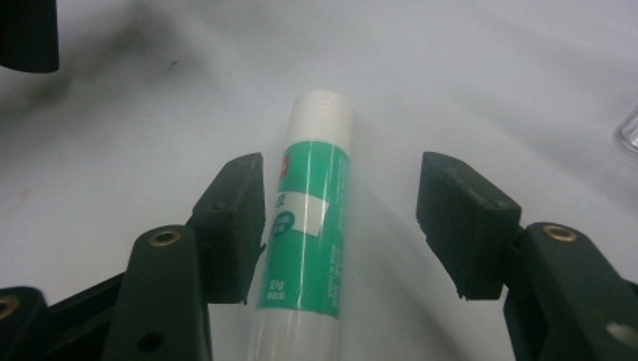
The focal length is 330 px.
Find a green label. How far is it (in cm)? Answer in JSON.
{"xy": [301, 276], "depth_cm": 9.3}
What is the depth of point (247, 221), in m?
0.083
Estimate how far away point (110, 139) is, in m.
0.162
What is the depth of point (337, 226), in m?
0.105
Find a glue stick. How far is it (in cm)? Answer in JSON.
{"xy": [295, 327], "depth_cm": 8.7}
